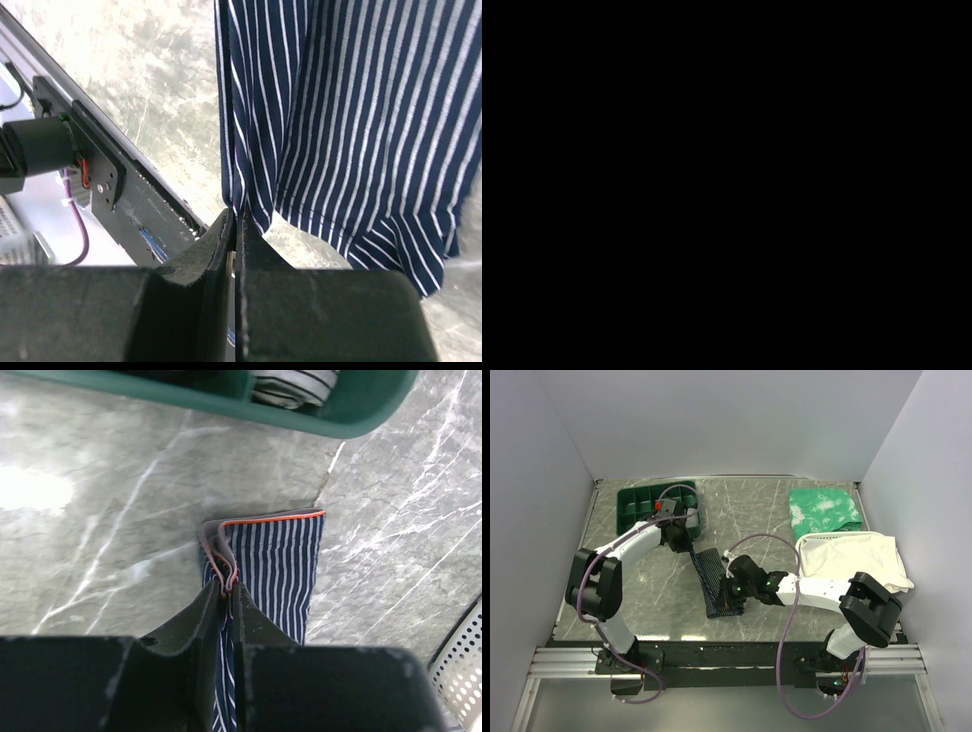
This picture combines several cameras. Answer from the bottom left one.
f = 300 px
> Okay, the striped fabric located at x=275, y=559 versus the green tray located at x=301, y=419: which one's closer to the camera?
The green tray.
> From where this photo was taken, how far away is point x=210, y=531 in centimetres? No need to be exact.
20 centimeters.
> Check which of point x=390, y=484 and point x=122, y=397 is farther from the camera.
Point x=390, y=484.
> Depth to point x=76, y=515, please. (Unit: centimetres) No need to be exact.
17 centimeters.
